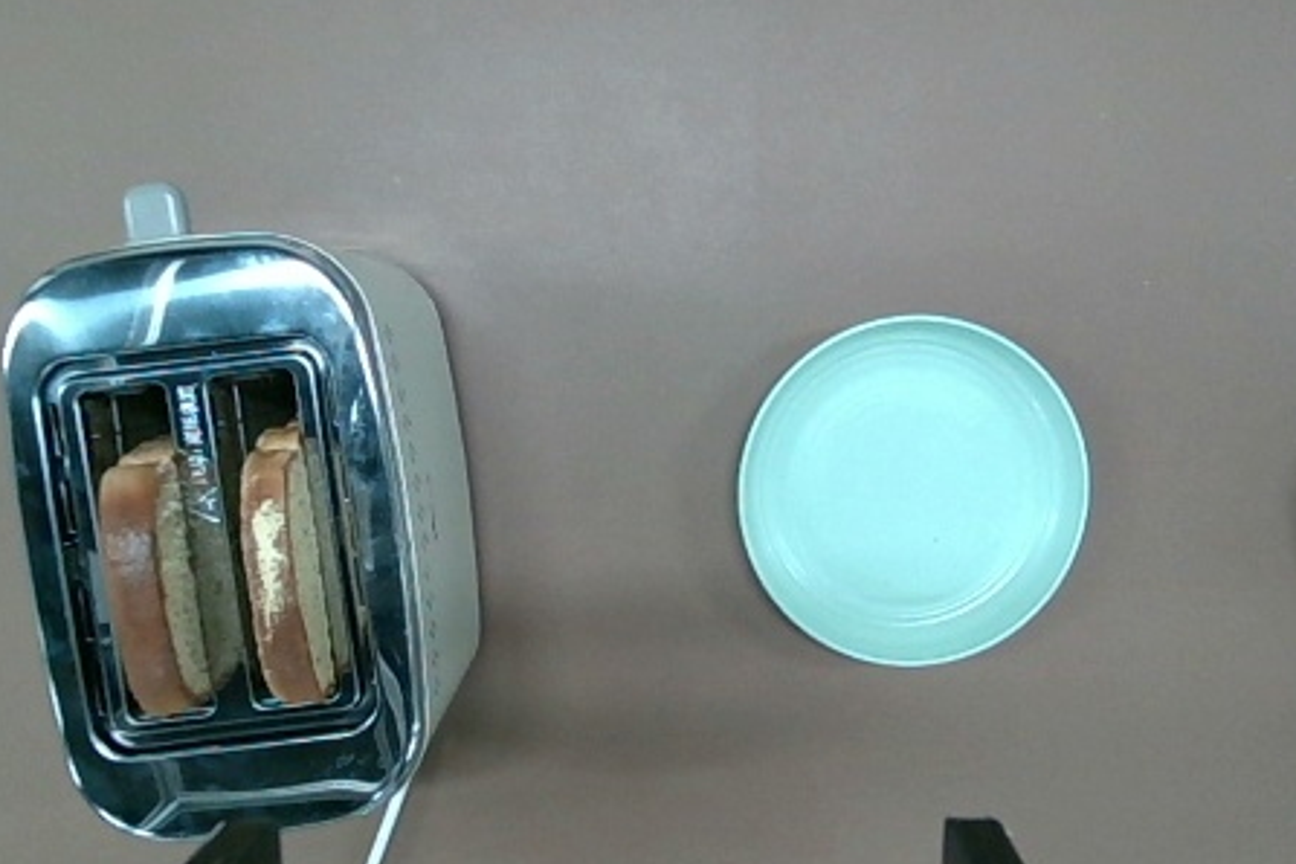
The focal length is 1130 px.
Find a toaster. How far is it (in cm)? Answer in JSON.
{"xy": [187, 340], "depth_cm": 44.4}
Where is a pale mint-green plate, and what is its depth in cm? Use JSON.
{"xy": [914, 485], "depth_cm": 64.3}
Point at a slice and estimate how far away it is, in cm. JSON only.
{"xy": [152, 601], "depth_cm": 41.5}
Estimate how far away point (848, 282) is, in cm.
63.7
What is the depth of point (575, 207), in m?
0.63
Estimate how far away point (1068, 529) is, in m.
0.64
